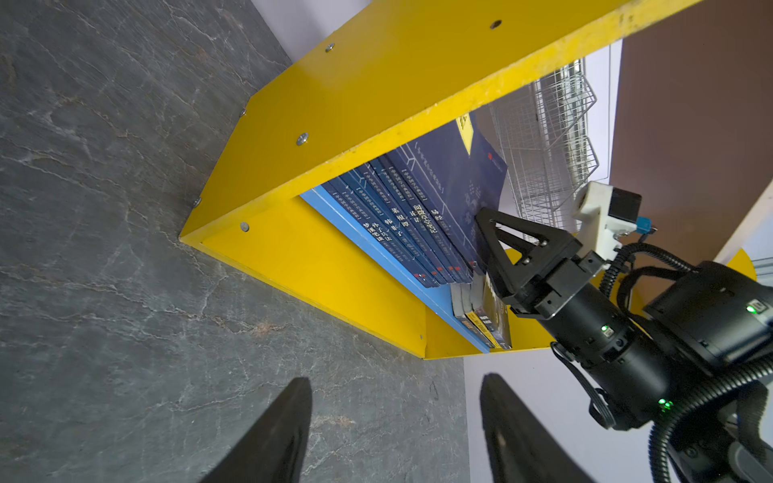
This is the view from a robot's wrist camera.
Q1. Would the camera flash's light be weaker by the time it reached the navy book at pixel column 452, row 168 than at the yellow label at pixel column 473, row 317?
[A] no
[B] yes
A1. [A] no

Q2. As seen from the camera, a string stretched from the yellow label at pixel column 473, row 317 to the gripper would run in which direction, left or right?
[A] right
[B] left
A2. [B] left

